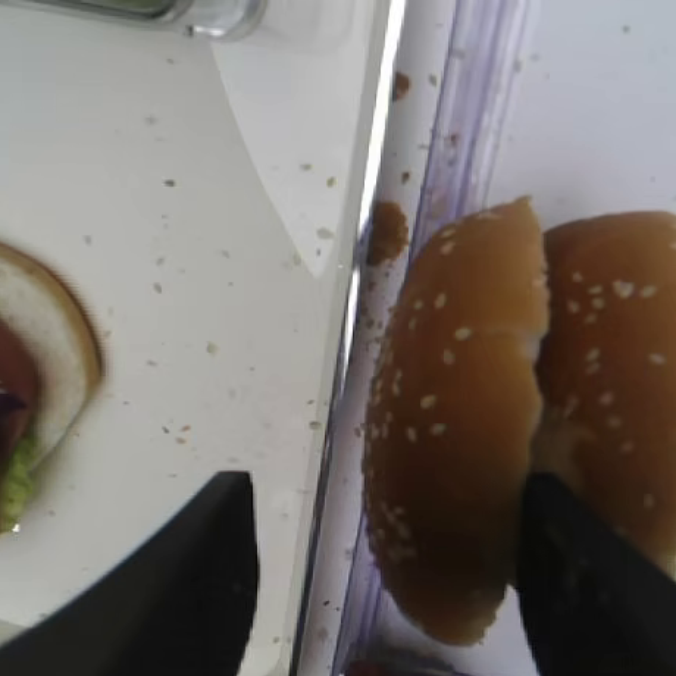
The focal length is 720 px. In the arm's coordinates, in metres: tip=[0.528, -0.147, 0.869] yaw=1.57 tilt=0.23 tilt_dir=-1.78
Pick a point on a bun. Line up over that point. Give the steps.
Bun: at (454, 403)
Going straight down, the gripper lands at: (395, 508)
Error right in the picture ≈ 0.010 m
Error up in the picture ≈ 0.020 m
Picture right, in the arm's axes = (cos(yaw), sin(yaw)) = (cos(1.57), sin(1.57)) = (0.001, 1.000)
Picture up, in the arm's axes = (-sin(yaw), cos(yaw)) = (-1.000, 0.001)
Move = error right · picture right + error up · picture up = 0.010 · (0.001, 1.000) + 0.020 · (-1.000, 0.001) = (-0.020, 0.010) m
Target = tip + move = (0.528, -0.147) + (-0.020, 0.010) = (0.508, -0.137) m
Distance to move = √((-0.020)² + 0.010²) = 0.022 m
Lined up before the move (within 0.02 m)? 0.022 ≥ 0.02, so no
